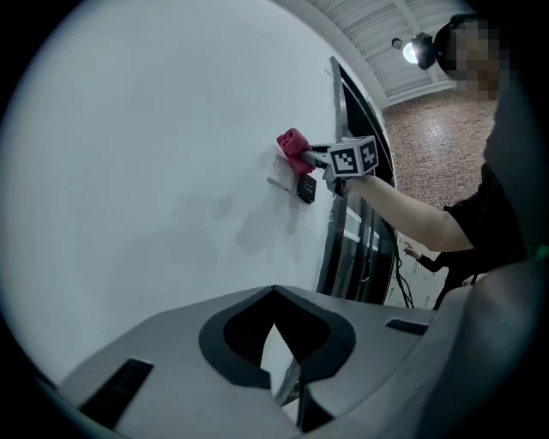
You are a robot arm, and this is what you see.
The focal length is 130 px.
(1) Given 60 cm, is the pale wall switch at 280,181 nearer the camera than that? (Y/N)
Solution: Y.
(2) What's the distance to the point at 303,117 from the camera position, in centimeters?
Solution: That's 44 cm.
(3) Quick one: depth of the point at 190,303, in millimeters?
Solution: The depth is 221 mm.
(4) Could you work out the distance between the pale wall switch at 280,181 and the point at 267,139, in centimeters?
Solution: That's roughly 13 cm.
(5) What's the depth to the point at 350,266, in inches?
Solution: 41 in.
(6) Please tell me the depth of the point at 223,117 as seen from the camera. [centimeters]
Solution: Roughly 27 cm.
